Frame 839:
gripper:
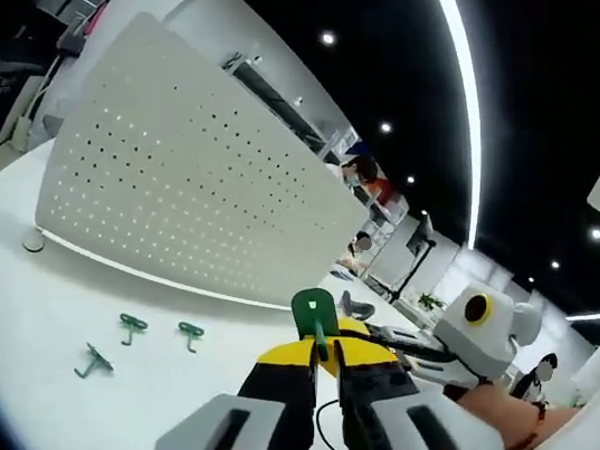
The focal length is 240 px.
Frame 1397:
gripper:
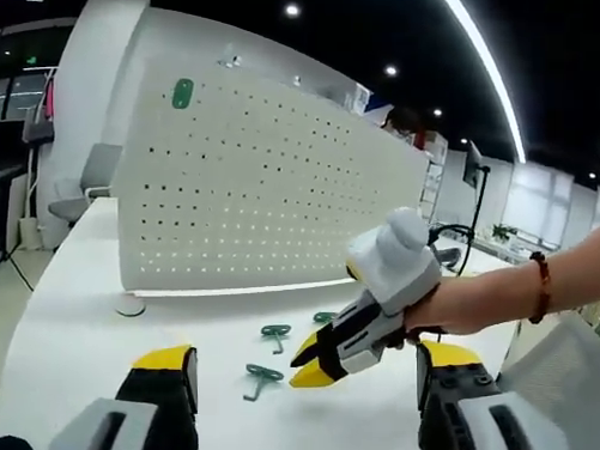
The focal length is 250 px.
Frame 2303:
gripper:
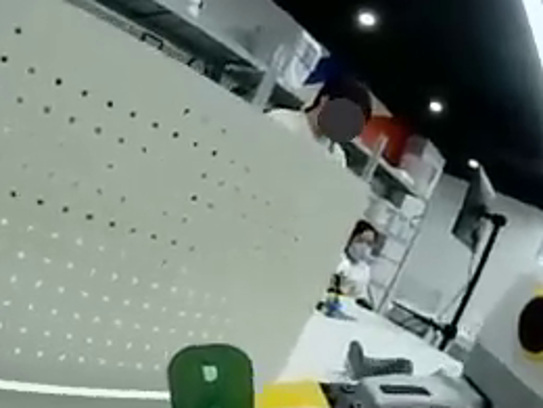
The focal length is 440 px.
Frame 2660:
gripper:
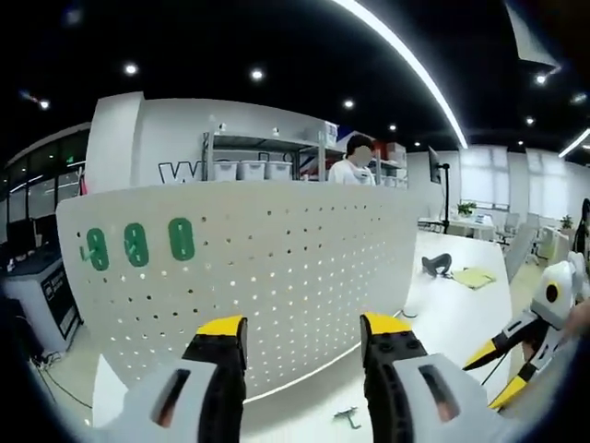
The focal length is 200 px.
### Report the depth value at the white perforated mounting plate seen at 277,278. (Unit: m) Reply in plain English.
Roughly 0.244 m.

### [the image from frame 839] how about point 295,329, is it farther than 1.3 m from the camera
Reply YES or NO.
NO

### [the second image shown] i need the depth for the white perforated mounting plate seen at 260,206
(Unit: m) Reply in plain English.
Approximately 0.417 m.

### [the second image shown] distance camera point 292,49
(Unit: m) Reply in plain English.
The depth is 2.716 m.

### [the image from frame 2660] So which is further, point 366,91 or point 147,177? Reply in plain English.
Point 366,91 is the farther one.

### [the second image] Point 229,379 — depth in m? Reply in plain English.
Maybe 0.242 m.

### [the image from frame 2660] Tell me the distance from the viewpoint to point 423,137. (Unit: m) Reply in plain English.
4.131 m from the camera.

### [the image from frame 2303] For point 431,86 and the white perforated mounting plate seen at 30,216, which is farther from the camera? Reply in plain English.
The more distant is point 431,86.

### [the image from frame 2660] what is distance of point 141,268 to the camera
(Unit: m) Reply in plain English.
I'd say 0.148 m.

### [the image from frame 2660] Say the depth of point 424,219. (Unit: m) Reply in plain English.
About 1.898 m.

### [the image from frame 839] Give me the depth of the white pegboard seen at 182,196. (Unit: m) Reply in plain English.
0.351 m from the camera.

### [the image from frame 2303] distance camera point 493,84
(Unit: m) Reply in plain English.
Around 3.658 m.

